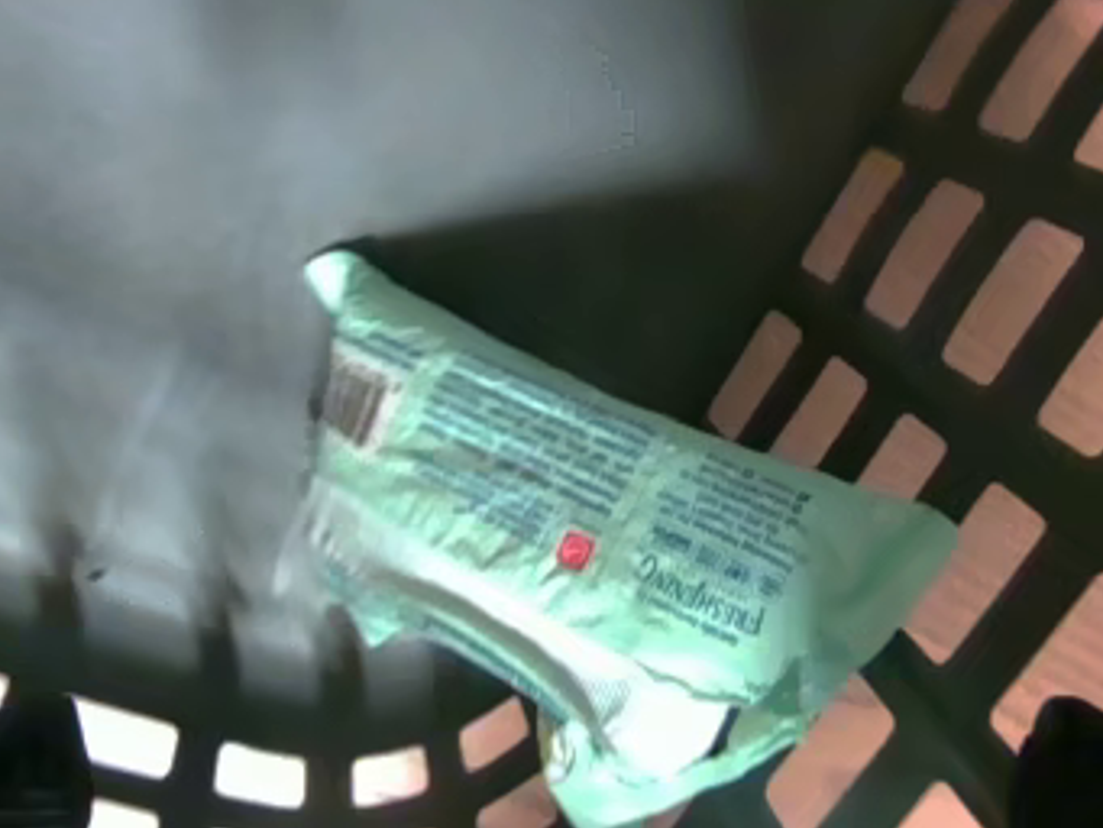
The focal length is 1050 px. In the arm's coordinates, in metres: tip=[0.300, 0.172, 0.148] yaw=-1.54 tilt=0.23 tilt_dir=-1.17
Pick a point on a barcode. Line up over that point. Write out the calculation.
Barcode: pixel (360, 386)
Spot straight below the gripper: (417, 376)
Offset right in the picture ≈ -0.009 m
Offset up in the picture ≈ -0.004 m
Picture right, in the arm's axes = (cos(yaw), sin(yaw)) = (cos(-1.54), sin(-1.54)) = (0.031, -1.000)
Picture up, in the arm's axes = (-sin(yaw), cos(yaw)) = (1.000, 0.031)
Move = offset right × picture right + offset up × picture up = -0.009 × (0.031, -1.000) + (-0.004) × (1.000, 0.031) = (-0.004, 0.009) m
Target = tip + move = (0.300, 0.172) + (-0.004, 0.009) = (0.296, 0.181) m
Distance to move = √((-0.004)² + 0.009²) = 0.010 m
Already lined up (within 0.02 m)? 0.010 < 0.02, so yes
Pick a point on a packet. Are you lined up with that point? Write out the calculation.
Packet: pixel (655, 574)
Spot straight below the gripper: (417, 376)
Offset right in the picture ≈ 0.034 m
Offset up in the picture ≈ -0.024 m
Picture right, in the arm's axes = (cos(yaw), sin(yaw)) = (cos(-1.54), sin(-1.54)) = (0.031, -1.000)
Picture up, in the arm's axes = (-sin(yaw), cos(yaw)) = (1.000, 0.031)
Move = offset right × picture right + offset up × picture up = 0.034 × (0.031, -1.000) + (-0.024) × (1.000, 0.031) = (-0.023, -0.035) m
Target = tip + move = (0.300, 0.172) + (-0.023, -0.035) = (0.277, 0.137) m
Distance to move = √((-0.023)² + (-0.035)²) = 0.042 m
Lined up (within 0.02 m)? 0.042 ≥ 0.02, so no
